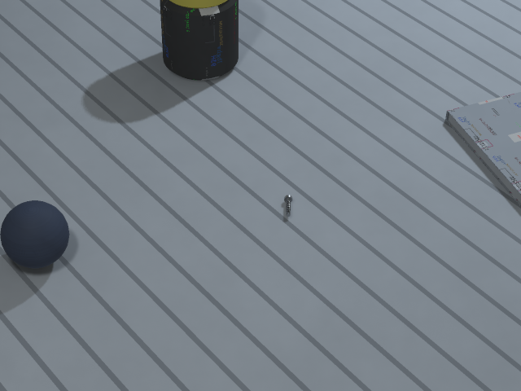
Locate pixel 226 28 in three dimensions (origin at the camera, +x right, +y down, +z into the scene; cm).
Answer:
(-3.4, -16.8, 109.5)

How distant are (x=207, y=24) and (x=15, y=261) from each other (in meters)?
0.321

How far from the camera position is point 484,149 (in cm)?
103.3

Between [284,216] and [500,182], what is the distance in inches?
8.16

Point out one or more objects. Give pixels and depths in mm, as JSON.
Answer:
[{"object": "ball", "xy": [34, 234], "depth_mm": 888}]

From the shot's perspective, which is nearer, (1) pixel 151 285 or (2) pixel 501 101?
(1) pixel 151 285

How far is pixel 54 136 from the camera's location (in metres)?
1.059

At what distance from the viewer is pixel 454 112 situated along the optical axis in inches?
42.37

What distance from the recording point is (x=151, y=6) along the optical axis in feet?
4.051

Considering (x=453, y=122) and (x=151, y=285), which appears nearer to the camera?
(x=151, y=285)

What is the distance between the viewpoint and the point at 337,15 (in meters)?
1.226

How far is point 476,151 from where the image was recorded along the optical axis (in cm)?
104.8

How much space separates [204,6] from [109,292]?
1.048 ft

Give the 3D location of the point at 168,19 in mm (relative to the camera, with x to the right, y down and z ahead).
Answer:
(-92, -175, 1091)

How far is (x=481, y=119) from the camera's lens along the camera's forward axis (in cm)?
106.8

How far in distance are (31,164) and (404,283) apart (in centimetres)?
36.9

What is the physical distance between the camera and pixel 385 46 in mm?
1182
